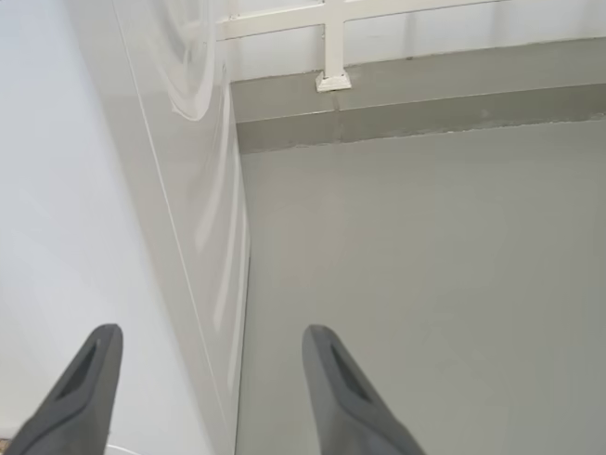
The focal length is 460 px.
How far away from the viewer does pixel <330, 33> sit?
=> approximately 85.9 cm
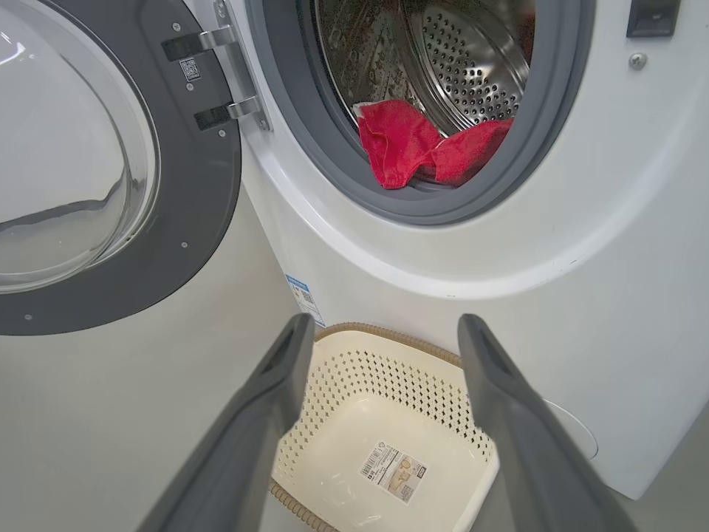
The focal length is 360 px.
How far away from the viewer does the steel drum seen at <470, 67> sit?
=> approximately 51.7 cm
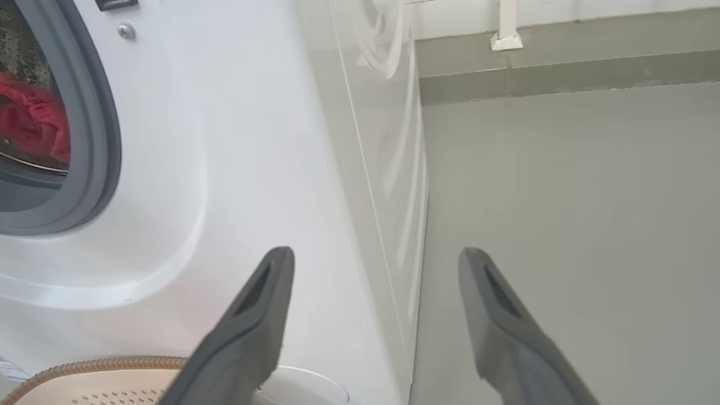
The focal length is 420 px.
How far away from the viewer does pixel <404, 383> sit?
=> approximately 40.0 cm
